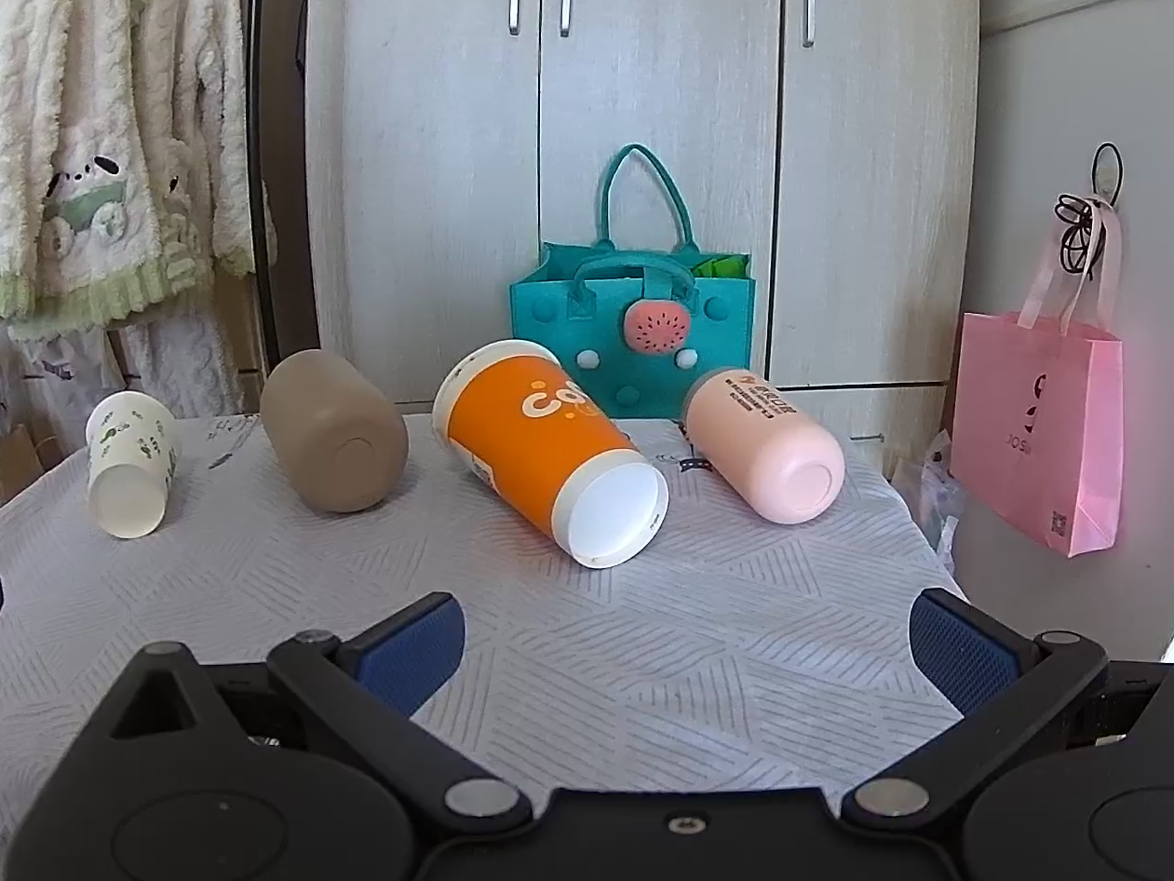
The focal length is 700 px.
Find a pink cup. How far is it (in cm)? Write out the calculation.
Position in the image: (765, 444)
Edge pixels: (726, 480), (796, 410)
Apparent size = sqrt((796 - 726)^2 + (480 - 410)^2) = 99 px
True size: about 5.6 cm
Depth = focal length * true size / apparent size = 700 * 5.6 / 99 = 39.6 cm
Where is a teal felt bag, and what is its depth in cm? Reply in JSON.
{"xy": [628, 332], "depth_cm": 81.1}
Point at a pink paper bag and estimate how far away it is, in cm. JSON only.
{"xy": [1040, 430], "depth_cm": 79.8}
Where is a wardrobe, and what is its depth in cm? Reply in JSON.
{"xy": [638, 72], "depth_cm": 89.2}
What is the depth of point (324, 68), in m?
0.801
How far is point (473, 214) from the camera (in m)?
0.936
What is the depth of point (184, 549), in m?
0.318
